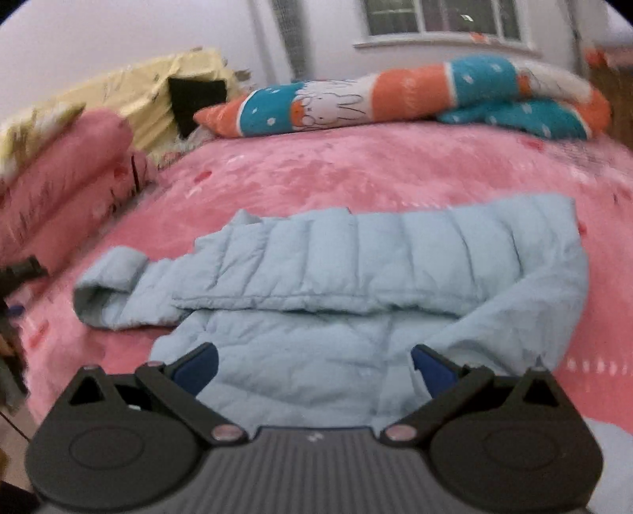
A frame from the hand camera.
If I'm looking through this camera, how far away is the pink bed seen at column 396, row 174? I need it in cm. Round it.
48 centimeters.
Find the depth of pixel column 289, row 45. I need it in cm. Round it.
175 centimeters.
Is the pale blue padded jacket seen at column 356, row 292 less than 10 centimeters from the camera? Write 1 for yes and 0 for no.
0
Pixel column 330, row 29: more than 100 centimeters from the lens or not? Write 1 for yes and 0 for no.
1
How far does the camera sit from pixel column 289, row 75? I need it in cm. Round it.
192 centimeters.
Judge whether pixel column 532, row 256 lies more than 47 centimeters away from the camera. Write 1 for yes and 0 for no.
0
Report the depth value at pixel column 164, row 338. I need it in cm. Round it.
26 centimeters.
